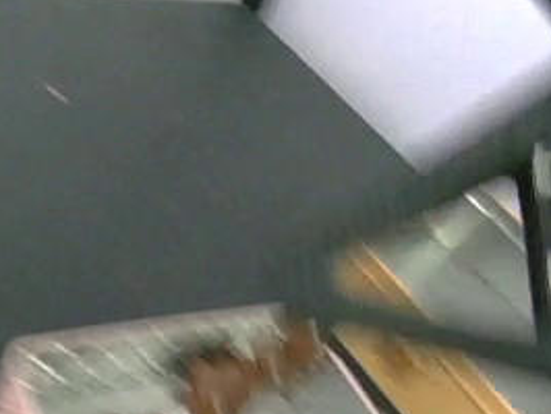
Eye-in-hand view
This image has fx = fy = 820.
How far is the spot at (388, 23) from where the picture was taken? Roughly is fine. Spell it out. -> Eighty-one centimetres
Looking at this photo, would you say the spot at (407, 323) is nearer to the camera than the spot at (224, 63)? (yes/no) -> Yes
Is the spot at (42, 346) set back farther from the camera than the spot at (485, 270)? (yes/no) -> No
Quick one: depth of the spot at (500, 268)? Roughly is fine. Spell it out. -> Sixty-three centimetres
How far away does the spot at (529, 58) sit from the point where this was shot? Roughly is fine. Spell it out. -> Seventy-three centimetres
